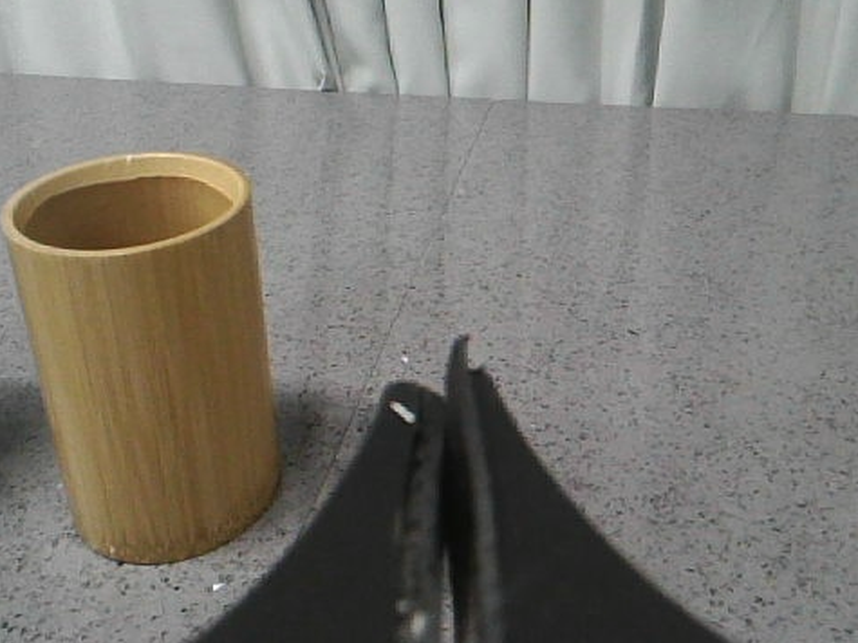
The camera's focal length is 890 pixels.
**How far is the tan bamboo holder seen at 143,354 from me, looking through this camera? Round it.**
It's roughly 29 centimeters from the lens.

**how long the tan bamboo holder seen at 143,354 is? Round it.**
It comes to about 15 centimeters.

